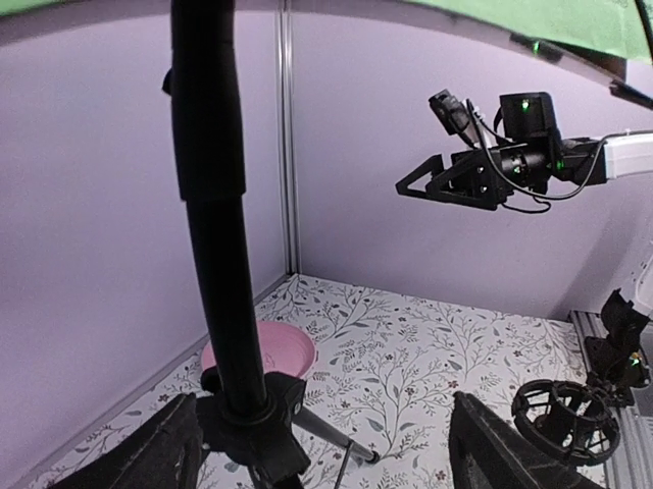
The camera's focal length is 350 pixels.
Q1. Which is nearest the camera out of the point at (599, 369) and the point at (26, 292)?
A1. The point at (26, 292)

Q2. What distance separates the point at (389, 185) from the point at (397, 423)? A rough figure will do.
A2. ~51 cm

Q3. Estimate depth: the point at (397, 423). A rough figure will do.
A3. ~45 cm

Q4. Estimate depth: the point at (358, 325). A rough figure will do.
A4. ~68 cm

